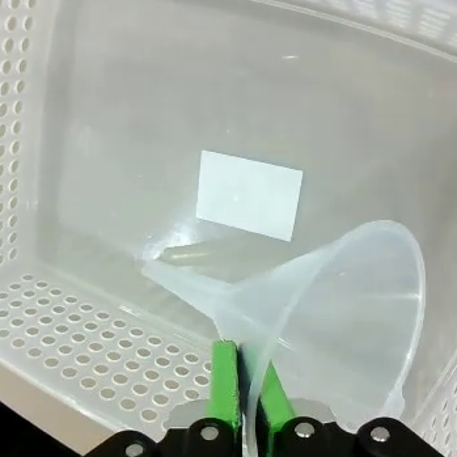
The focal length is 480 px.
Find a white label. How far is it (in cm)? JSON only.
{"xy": [250, 195], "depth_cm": 22.5}
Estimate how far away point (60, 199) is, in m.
0.272
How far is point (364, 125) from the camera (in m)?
0.193
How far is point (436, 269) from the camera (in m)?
0.205
